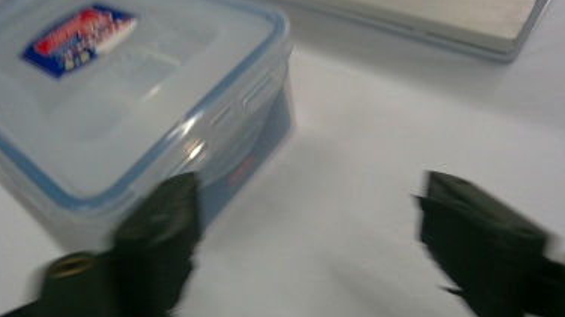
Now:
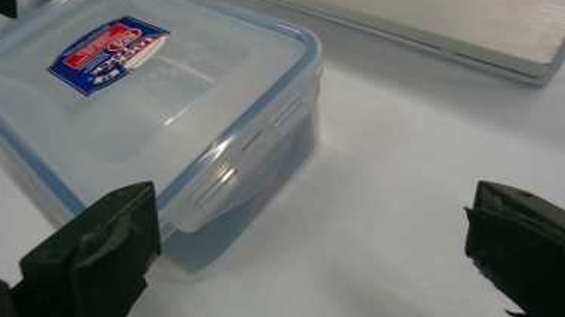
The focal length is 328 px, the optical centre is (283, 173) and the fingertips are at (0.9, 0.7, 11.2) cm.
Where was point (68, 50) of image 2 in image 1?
[39, 37]
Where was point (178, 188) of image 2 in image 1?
[147, 163]
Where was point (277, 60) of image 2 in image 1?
[245, 38]
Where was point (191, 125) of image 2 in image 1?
[160, 104]
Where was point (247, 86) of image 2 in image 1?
[215, 64]
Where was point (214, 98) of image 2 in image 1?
[183, 77]
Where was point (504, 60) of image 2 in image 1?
[473, 38]
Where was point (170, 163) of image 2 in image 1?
[139, 142]
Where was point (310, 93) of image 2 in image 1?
[279, 70]
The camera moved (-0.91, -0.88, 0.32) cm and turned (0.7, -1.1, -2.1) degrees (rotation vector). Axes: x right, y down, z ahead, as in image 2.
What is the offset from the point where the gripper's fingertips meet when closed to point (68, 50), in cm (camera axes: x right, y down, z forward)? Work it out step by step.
Same point in image 1: (39, 37)
Lens distortion: small
Corrected for the turn = (39, 37) rotated by (-0.7, 1.1, 2.1) degrees = (55, 35)
Shift in y = 35 - 50 = -15 px
Pixels from centre = 35 - 173 = -138 px
Depth = (focal length * move down - pixels from centre * move ahead) / shift = (328 * (-0.88) - (-138) * 0.32) / (-15) = (-288.64 - (-44.16)) / (-15) = -244.48 / (-15) = 16.3 cm
Right of the camera = (x - centre x) * depth / focal length = (68 - 283) * 16.3 / 328 = -10.7 cm
Down from the camera = (y - centre y) * depth / focal length = (50 - 173) * 16.3 / 328 = -6.1 cm
Offset = (right, down, depth) - fingertips = (-10.7, -6.1, 16.3) - (0.9, 0.7, 11.2) = (-11.6, -6.8, 5.1) cm
Would the fingertips close on that exact spot? no
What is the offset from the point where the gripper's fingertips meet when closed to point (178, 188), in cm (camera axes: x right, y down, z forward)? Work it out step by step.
Same point in image 1: (147, 163)
Lens distortion: small
Corrected for the turn = (147, 163) rotated by (-0.7, 1.1, 2.1) degrees = (155, 162)
Shift in y = 162 - 188 = -26 px
Pixels from centre = 162 - 173 = -11 px
Depth = (focal length * move down - pixels from centre * move ahead) / shift = (328 * (-0.88) - (-11) * 0.32) / (-26) = (-288.64 - (-3.52)) / (-26) = -285.12 / (-26) = 11.0 cm
Right of the camera = (x - centre x) * depth / focal length = (178 - 283) * 11.0 / 328 = -3.5 cm
Down from the camera = (y - centre y) * depth / focal length = (188 - 173) * 11.0 / 328 = 0.5 cm
Offset = (right, down, depth) - fingertips = (-3.5, 0.5, 11.0) - (0.9, 0.7, 11.2) = (-4.4, -0.2, -0.2) cm
Would the fingertips close on that exact spot? maybe
